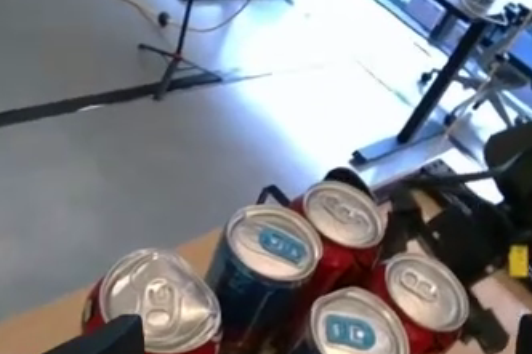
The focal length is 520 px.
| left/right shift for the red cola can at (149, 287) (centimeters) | 7 to the left |
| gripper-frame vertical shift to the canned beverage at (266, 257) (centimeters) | 4 down |
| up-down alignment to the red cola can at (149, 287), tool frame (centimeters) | 4 down |
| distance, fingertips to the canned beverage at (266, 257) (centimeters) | 15 |
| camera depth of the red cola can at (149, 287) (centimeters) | 23 |
